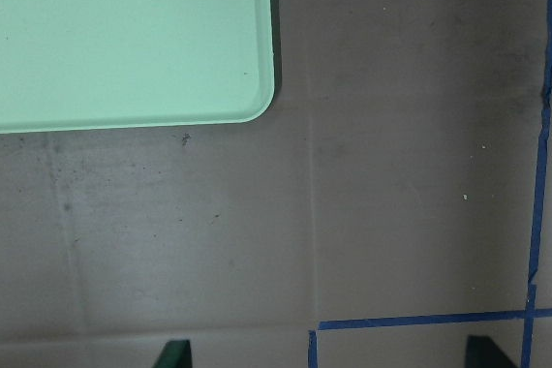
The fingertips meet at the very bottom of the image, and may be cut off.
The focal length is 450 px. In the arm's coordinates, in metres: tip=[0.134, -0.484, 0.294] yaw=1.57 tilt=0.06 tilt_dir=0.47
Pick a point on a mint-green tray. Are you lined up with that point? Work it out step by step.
Mint-green tray: pixel (98, 41)
Spot straight below the gripper: (299, 200)
Offset right in the picture ≈ -0.181 m
Offset up in the picture ≈ 0.156 m
Picture right, in the arm's axes = (cos(yaw), sin(yaw)) = (cos(1.57), sin(1.57)) = (0.001, 1.000)
Picture up, in the arm's axes = (-sin(yaw), cos(yaw)) = (-1.000, 0.001)
Move = offset right × picture right + offset up × picture up = -0.181 × (0.001, 1.000) + 0.156 × (-1.000, 0.001) = (-0.156, -0.181) m
New position = tip + move = (0.134, -0.484) + (-0.156, -0.181) = (-0.022, -0.665) m
Distance to move = √((-0.156)² + (-0.181)²) = 0.239 m
Lined up (within 0.02 m)? 0.239 ≥ 0.02, so no
